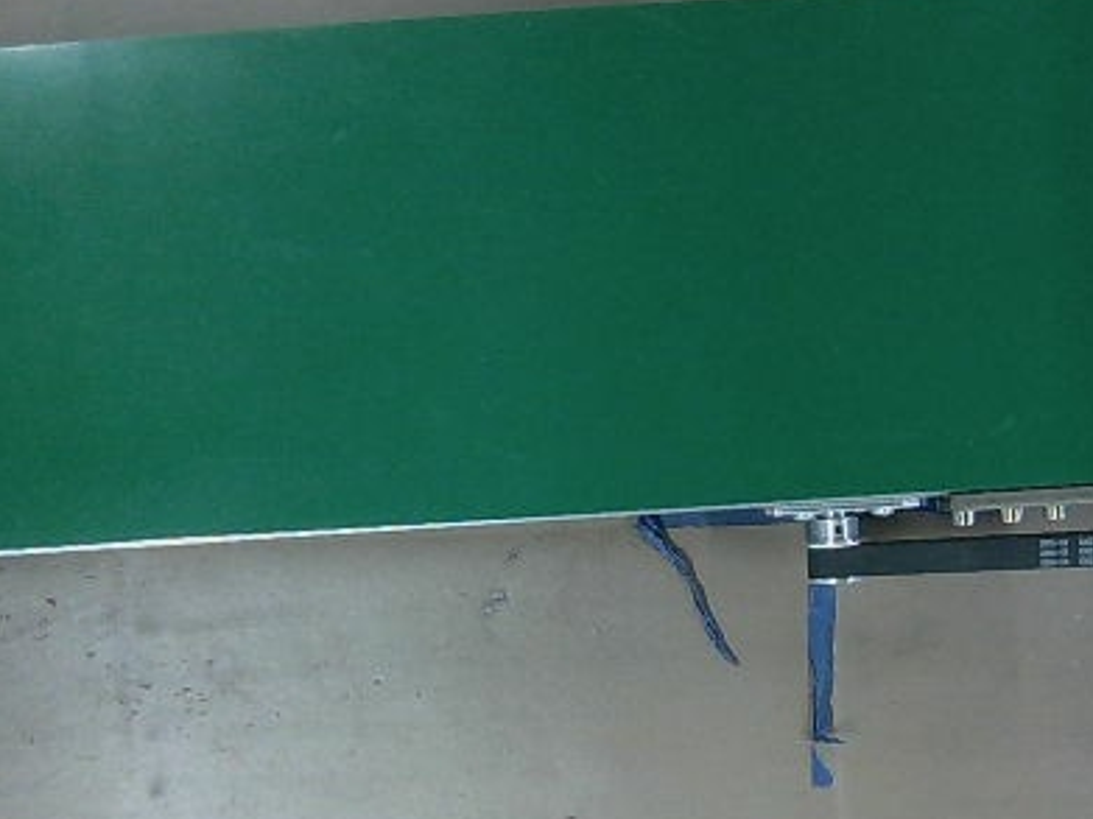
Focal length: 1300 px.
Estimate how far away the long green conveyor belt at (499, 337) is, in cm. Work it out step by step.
Physical size ≈ 14.8 cm
Edge pixels: (480, 18), (511, 518)
Size in the image = sqrt((511 - 480)^2 + (518 - 18)^2) = 501 px
Depth = focal length * physical size / size in the image = 1300 * 14.8 / 501 = 38.4 cm
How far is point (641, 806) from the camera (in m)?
0.475
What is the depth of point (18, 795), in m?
0.474
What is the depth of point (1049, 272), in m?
0.390
